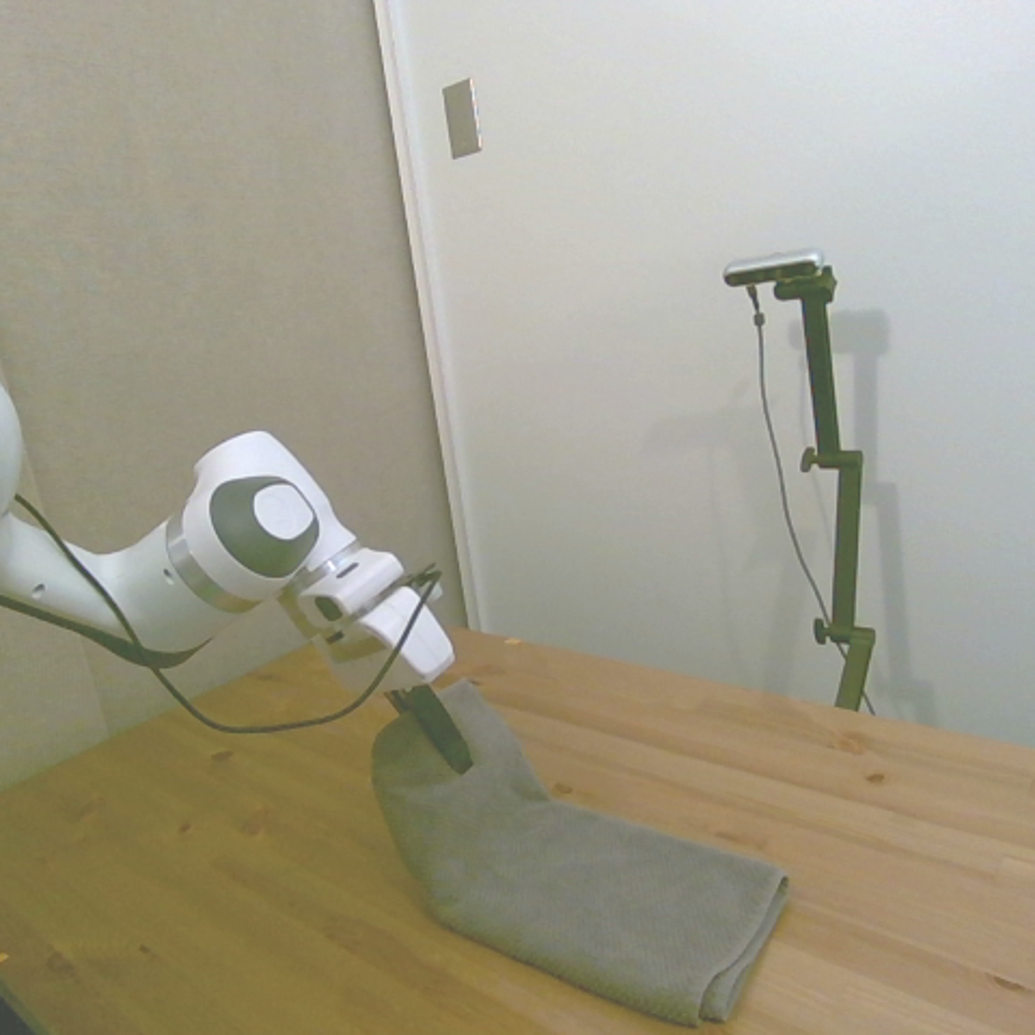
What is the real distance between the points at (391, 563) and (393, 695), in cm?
14.3
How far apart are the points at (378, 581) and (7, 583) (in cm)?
25.6
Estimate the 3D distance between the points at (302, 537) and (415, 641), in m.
0.118
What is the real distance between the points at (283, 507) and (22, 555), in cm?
17.8
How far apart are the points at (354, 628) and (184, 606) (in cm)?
13.2
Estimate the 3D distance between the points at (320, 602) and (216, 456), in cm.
14.7
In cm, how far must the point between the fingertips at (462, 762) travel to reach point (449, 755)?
2.1
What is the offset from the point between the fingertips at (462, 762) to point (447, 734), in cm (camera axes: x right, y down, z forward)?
-1.3, -2.9, -1.4
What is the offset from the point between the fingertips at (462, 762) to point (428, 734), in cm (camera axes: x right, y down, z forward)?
-3.0, -2.8, -1.1
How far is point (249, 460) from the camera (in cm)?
69.5
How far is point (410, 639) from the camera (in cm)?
67.1
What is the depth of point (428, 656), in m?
0.673
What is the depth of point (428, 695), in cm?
75.0
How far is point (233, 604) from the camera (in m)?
0.641
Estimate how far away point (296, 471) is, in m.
0.725
